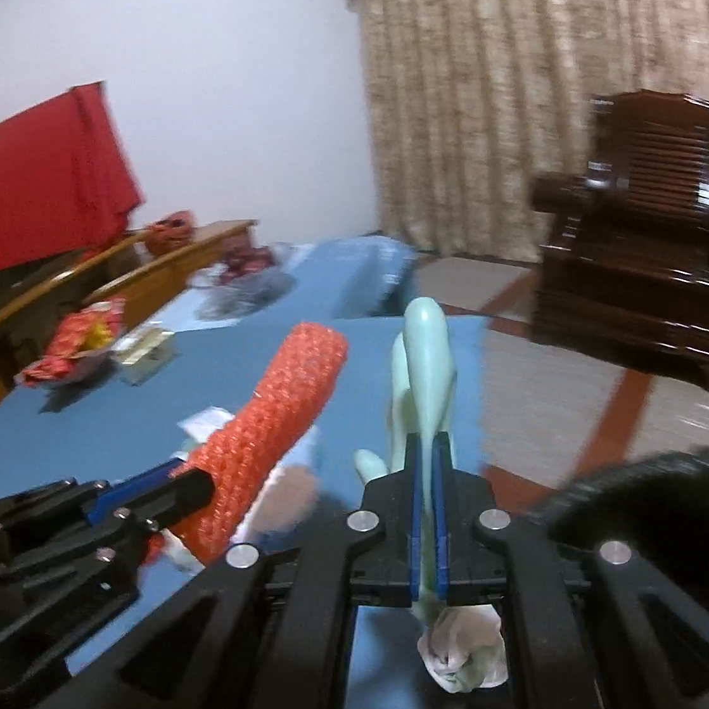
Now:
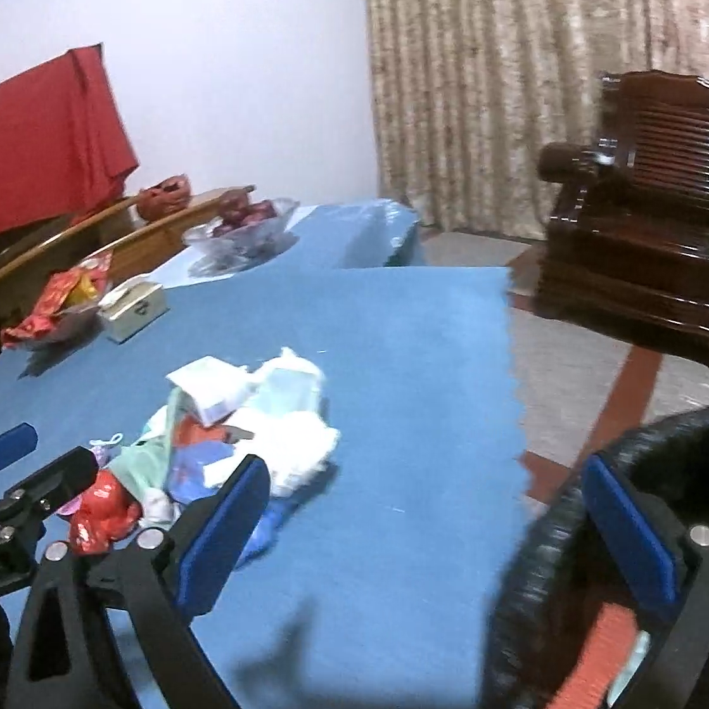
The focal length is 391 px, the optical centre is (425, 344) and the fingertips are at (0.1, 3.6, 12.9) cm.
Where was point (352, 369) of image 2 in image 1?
[343, 420]
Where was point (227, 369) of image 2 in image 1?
[232, 419]
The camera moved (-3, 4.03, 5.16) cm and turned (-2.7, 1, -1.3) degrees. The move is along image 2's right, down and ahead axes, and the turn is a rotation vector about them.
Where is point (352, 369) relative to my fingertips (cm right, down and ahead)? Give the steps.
In image 1: (343, 420)
Lens distortion: too large to triangulate
Depth by eye ~ 38.6 cm
Right of the camera = (x - centre x) * depth / focal length = (352 - 425) * 38.6 / 391 = -7.2 cm
Down from the camera = (y - centre y) * depth / focal length = (369 - 344) * 38.6 / 391 = 2.5 cm
From the fingertips = (right, down, depth) - fingertips = (-7.2, 2.5, 38.6) - (0.1, 3.6, 12.9) = (-7.3, -1.1, 25.7) cm
Is that point where the fingertips would close? no
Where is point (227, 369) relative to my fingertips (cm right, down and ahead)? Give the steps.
In image 1: (232, 419)
Lens distortion: too large to triangulate
Depth by eye ~ 32.5 cm
Right of the camera ~ -18.1 cm
Down from the camera ~ 2.4 cm
From the fingertips = (right, down, depth) - fingertips = (-18.1, 2.4, 32.5) - (0.1, 3.6, 12.9) = (-18.2, -1.2, 19.6) cm
Is that point where the fingertips would close? no
